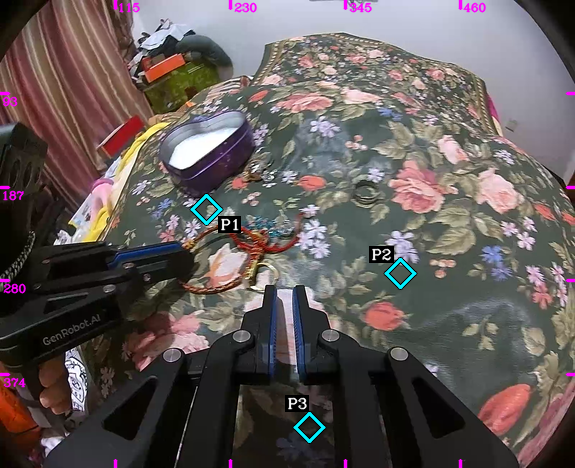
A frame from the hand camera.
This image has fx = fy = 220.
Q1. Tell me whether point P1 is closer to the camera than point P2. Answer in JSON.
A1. {"answer": false}

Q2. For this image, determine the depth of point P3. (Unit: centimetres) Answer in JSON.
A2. {"answer_cm": 7.3}

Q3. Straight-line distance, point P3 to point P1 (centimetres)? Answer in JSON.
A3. {"answer_cm": 16.8}

